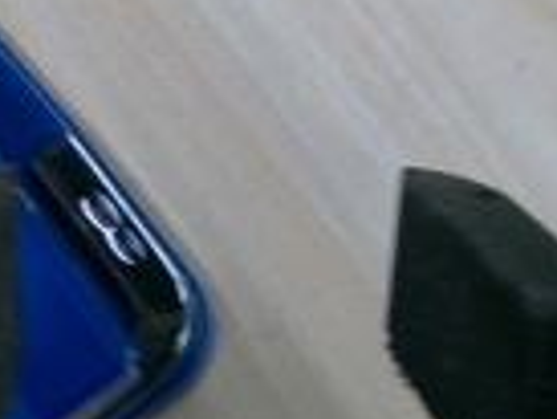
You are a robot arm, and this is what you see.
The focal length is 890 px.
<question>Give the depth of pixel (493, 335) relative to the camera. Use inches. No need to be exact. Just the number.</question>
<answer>3</answer>
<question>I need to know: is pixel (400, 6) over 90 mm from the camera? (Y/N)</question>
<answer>Y</answer>
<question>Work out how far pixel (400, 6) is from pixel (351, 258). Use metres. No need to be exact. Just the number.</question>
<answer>0.05</answer>
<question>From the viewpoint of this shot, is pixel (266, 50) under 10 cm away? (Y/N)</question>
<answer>N</answer>
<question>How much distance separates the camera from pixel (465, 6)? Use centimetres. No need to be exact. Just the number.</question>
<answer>19</answer>
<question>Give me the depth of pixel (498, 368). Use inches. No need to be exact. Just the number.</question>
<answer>3</answer>
